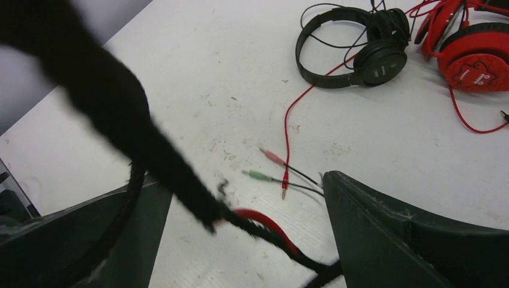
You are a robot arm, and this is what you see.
**Question:** If the gripper were lined up over the black headphones at <379, 62> but meant to reach the thin red lead at <288, 150>, which way should it shift in the image, right or left?
**Answer:** left

**Question:** If a strip of tape covers one side edge of the picture far enough to hide the red headphones at <474, 57> but not the green plug at <258, 175>, which edge is it on: left or right?
**Answer:** right

**Question:** Between saying the red headphones at <474, 57> is on the photo's right and saying it is on the photo's left, which is the mistake, the second or the first?
**Answer:** the second

**Question:** If the green plug at <258, 175> tows the black headphones at <379, 62> behind it, which way is the pair heading in the image, right or left?
**Answer:** left

**Question:** Sorting by position in the frame with the lowest in the image listed first, which of the green plug at <258, 175> or the black headphones at <379, 62> comes first?
**Answer:** the green plug

**Question:** Scanning this photo from top to bottom, which of the green plug at <258, 175> or the red headphones at <474, 57> do you reach last?
**Answer:** the green plug

